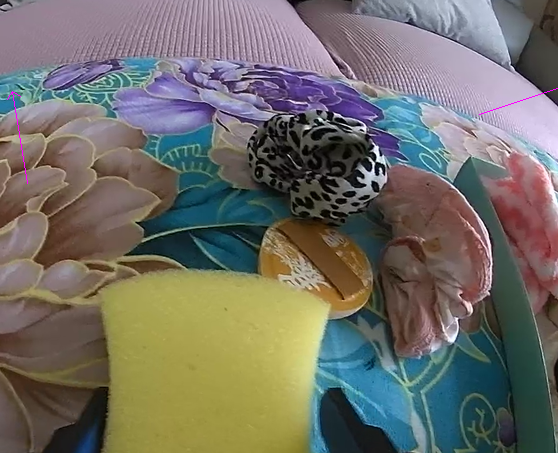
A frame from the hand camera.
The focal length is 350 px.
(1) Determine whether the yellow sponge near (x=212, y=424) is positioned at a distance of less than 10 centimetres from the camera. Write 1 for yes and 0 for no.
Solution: 1
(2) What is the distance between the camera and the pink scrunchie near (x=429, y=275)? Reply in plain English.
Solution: It's 13.6 centimetres away.
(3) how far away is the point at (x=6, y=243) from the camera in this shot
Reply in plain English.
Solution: Depth: 13.3 centimetres.
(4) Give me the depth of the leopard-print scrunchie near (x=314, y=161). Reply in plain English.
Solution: It's 14.8 centimetres away.
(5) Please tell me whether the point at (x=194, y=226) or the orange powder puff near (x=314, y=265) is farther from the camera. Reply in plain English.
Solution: The point at (x=194, y=226).
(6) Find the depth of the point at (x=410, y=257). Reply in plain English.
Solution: Depth: 14.9 centimetres.
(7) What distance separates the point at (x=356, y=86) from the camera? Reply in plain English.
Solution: It's roughly 31.2 centimetres from the lens.
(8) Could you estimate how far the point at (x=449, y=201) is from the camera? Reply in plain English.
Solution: It's 13.1 centimetres away.
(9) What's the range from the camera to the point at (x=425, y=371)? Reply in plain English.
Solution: Depth: 14.0 centimetres.
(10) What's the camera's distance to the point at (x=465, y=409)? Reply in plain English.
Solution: About 13.1 centimetres.
